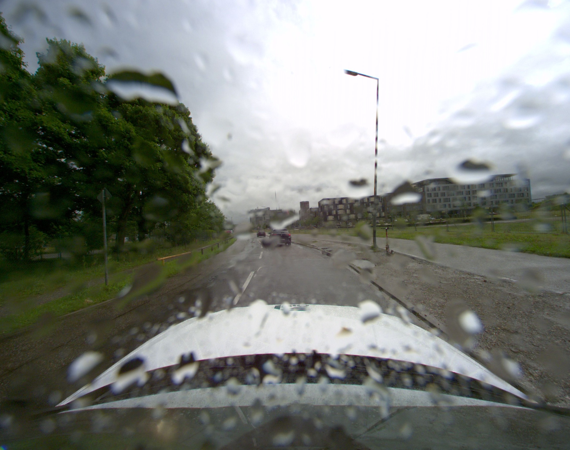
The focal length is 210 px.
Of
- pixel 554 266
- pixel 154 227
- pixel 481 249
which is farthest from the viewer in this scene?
pixel 154 227

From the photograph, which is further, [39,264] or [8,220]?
[39,264]

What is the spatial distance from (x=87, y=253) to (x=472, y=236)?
3316 cm

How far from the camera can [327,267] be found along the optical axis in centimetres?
782

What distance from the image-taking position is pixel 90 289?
5.84 meters

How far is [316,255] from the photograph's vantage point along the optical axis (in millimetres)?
11239

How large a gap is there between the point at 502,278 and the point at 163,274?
1007 centimetres

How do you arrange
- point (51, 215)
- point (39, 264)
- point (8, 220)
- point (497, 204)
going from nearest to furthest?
point (497, 204), point (8, 220), point (39, 264), point (51, 215)

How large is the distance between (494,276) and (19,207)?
29.1 meters

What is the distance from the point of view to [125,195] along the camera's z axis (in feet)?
56.4

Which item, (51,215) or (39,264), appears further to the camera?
(51,215)

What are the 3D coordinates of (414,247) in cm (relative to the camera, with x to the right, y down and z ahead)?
(610, 114, 1040)

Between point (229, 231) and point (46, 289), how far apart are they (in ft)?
186

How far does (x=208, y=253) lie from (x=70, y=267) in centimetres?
854

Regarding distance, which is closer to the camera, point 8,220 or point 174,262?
point 174,262

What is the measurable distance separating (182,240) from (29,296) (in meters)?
23.9

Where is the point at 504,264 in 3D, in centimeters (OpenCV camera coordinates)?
(588, 110, 581)

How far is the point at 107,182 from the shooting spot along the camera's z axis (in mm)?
13478

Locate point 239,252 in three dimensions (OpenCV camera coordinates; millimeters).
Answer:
(-3455, 1974, 14993)

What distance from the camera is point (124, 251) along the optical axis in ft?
58.9

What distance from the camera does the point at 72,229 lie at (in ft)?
75.7

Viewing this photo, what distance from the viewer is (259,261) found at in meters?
9.78

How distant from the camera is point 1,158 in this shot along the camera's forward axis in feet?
27.2
